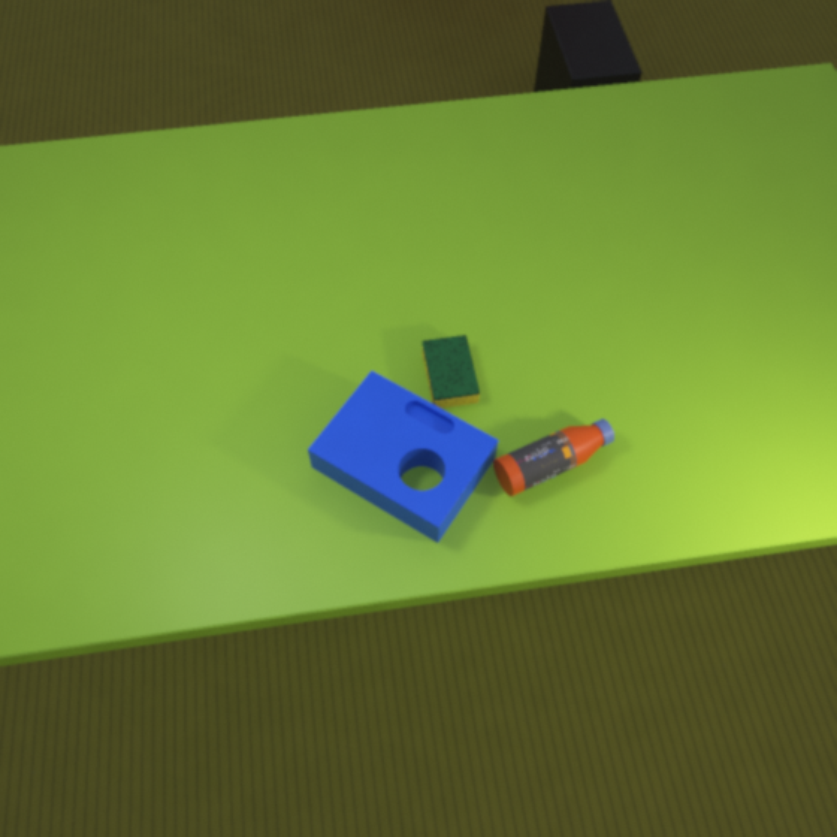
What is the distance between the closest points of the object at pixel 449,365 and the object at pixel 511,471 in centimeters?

8.8 cm

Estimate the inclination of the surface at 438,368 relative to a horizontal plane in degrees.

0 degrees

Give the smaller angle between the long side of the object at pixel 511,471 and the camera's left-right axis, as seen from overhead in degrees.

26 degrees

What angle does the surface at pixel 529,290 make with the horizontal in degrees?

0 degrees

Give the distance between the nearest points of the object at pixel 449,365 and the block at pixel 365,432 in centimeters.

1.7 cm

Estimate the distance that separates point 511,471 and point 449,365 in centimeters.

16.9 cm

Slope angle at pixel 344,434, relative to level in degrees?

0 degrees

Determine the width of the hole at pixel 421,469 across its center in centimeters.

5.3 cm

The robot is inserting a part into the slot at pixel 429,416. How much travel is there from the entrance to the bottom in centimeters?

1.1 cm

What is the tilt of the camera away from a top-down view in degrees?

30 degrees

